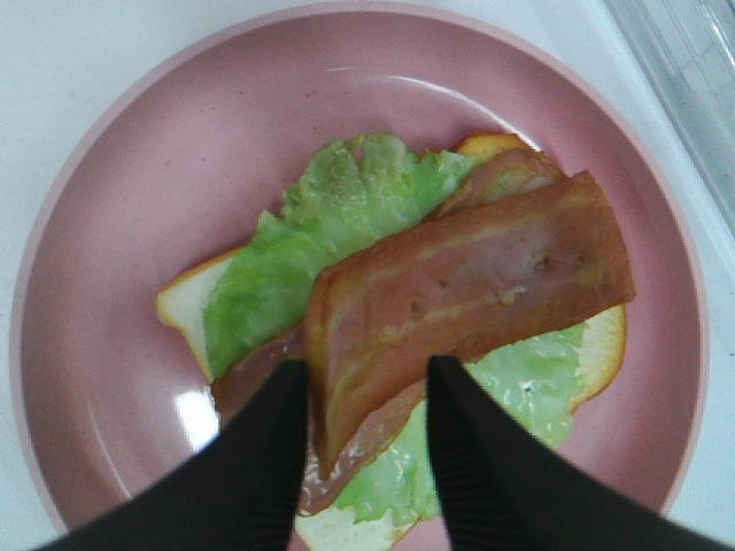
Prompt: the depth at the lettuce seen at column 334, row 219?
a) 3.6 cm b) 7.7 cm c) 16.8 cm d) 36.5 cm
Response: c

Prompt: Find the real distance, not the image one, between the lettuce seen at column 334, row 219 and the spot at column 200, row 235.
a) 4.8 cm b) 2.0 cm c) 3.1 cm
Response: a

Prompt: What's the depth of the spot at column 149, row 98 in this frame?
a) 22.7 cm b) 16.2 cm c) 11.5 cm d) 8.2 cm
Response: b

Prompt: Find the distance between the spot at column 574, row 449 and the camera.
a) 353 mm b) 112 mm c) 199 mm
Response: c

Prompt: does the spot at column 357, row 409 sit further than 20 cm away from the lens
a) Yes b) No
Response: b

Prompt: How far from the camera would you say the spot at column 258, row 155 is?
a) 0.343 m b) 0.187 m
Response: b

